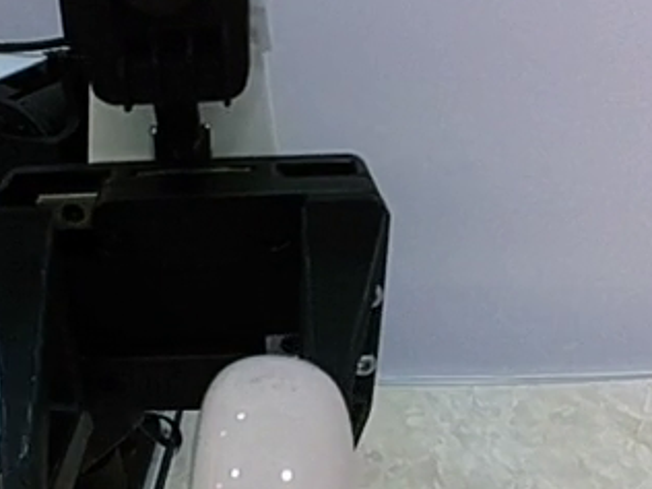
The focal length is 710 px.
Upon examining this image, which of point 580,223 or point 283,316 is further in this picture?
point 580,223

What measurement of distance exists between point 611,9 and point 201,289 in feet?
1.53

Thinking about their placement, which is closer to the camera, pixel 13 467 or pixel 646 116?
pixel 13 467

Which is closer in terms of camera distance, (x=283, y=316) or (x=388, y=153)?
(x=283, y=316)

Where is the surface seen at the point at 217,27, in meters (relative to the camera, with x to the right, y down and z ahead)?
(-0.023, -0.046, 0.143)

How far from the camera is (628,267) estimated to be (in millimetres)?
639

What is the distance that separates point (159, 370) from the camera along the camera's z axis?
0.19 meters

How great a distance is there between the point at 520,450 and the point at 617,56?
337 mm

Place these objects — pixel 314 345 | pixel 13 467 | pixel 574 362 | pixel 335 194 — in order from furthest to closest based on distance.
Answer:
pixel 574 362
pixel 335 194
pixel 314 345
pixel 13 467

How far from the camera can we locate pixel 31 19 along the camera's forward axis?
20.66 inches

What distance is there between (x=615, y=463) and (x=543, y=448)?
0.07 m

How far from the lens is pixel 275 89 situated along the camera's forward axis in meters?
0.56

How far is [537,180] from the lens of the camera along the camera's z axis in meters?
0.59

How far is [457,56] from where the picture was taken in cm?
53.9

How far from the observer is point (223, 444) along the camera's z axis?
0.08 m

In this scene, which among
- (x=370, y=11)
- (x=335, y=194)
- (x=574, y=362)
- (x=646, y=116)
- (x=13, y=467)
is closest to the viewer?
(x=13, y=467)

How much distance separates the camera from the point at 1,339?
0.451 feet

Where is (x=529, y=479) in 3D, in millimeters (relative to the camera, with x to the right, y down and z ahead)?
(169, 193, 544)

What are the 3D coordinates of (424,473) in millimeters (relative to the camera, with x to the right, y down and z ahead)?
(82, 187, 554)

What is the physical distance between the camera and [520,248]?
2.063 feet

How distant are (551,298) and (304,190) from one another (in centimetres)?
53.5

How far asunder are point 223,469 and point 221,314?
0.11 meters

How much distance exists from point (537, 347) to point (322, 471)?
65.0cm
